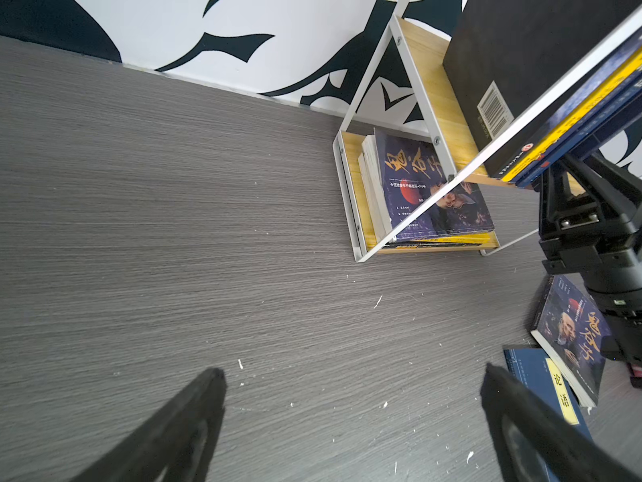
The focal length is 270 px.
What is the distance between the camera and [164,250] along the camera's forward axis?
0.32 metres

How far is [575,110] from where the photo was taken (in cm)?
16.6

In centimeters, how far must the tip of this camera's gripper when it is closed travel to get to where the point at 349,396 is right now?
25.3

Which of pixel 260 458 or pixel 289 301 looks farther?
pixel 289 301

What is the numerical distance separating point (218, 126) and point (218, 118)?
0.01 metres

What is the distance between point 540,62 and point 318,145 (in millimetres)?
334

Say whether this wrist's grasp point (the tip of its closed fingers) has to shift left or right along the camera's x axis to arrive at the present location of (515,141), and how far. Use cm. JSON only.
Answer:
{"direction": "right", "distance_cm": 14.7}

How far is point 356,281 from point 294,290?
0.09 m

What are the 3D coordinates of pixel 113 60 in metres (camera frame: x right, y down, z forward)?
(-0.285, -0.236, 0.401)

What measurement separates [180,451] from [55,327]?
0.865 ft

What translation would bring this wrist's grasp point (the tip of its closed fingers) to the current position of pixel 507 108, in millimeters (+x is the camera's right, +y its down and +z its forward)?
(142, -149, 107)

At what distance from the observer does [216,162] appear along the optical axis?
1.261 ft

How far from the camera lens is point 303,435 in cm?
28.8

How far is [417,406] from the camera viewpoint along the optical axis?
338 mm

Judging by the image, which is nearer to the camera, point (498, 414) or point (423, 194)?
point (498, 414)

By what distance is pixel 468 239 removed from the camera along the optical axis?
0.40 meters

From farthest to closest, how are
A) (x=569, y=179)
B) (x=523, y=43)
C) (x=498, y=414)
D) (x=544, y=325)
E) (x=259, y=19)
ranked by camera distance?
1. (x=544, y=325)
2. (x=259, y=19)
3. (x=569, y=179)
4. (x=523, y=43)
5. (x=498, y=414)

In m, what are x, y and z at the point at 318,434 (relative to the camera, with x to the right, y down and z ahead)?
(-0.001, 0.191, 0.292)

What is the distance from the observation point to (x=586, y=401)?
41.9 cm

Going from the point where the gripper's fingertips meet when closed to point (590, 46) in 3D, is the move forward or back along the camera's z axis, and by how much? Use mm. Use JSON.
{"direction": "forward", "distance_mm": 45}

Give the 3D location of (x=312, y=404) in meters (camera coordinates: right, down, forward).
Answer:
(-0.007, 0.167, 0.302)

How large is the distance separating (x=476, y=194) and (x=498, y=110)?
0.23 metres

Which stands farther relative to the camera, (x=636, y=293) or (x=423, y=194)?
(x=423, y=194)

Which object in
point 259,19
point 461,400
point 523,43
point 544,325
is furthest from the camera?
point 544,325

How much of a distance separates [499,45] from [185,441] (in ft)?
1.01

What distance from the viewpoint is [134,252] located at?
0.31 meters

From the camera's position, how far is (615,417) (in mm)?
447
